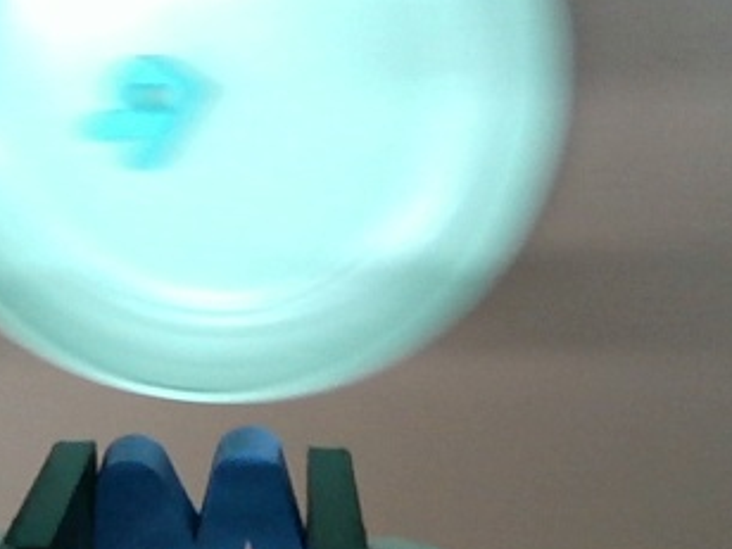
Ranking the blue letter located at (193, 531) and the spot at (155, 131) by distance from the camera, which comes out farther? the spot at (155, 131)
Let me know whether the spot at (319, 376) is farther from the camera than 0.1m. yes
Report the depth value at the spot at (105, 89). ~28.0cm
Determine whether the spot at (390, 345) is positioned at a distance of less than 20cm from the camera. no
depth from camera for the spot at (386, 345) ~28.7cm
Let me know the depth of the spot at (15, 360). ~31.5cm
